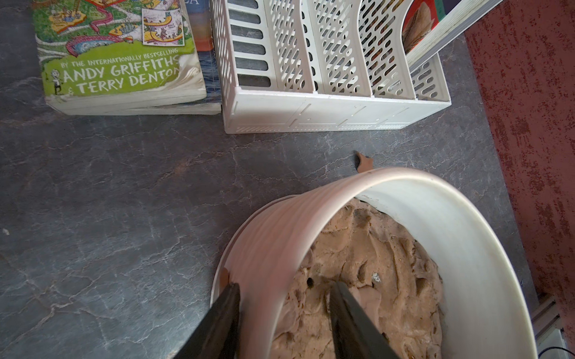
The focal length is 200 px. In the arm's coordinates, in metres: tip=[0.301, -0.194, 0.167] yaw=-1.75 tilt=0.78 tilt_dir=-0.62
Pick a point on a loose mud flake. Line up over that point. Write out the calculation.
Loose mud flake: at (364, 162)
Spot straight below the gripper: (233, 253)
Error right in the image: about 0.203 m
Error up in the image: about 0.124 m
Image right, in the arm's axes = (cos(yaw), sin(yaw)) = (cos(-1.75), sin(-1.75)) = (-0.178, -0.984)
Image up, in the arm's axes = (-sin(yaw), cos(yaw)) = (0.984, -0.178)
Move = error right * image right + error up * image up = 0.203 * (-0.178, -0.984) + 0.124 * (0.984, -0.178) = (0.086, -0.222) m
Goal = tip + move = (0.301, -0.194) + (0.086, -0.222) = (0.387, -0.416) m
Length of the move = sqrt(0.086^2 + (-0.222)^2) = 0.238 m
Already lined up (within 0.02 m)? 0.238 >= 0.02, so no
